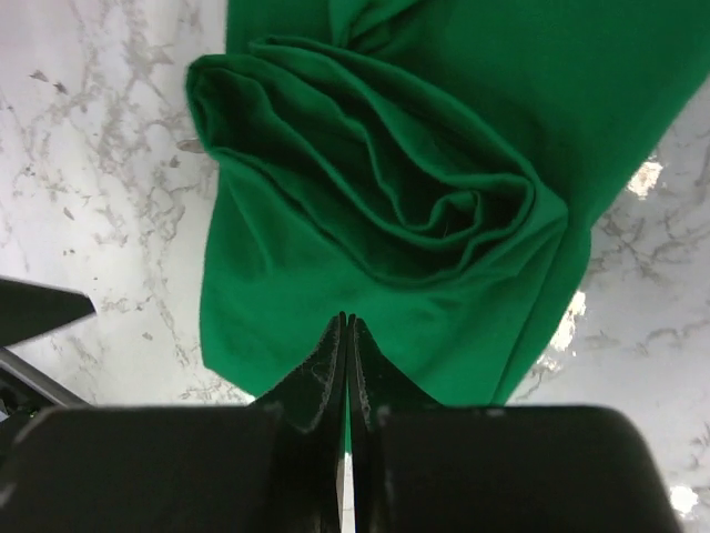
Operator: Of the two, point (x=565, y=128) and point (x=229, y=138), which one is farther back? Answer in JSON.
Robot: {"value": "point (x=229, y=138)"}
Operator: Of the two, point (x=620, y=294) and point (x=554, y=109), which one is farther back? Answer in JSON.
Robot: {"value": "point (x=620, y=294)"}
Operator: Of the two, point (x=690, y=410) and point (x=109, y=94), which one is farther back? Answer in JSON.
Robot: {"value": "point (x=109, y=94)"}
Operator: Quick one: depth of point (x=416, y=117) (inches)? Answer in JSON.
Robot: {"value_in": 5.7}
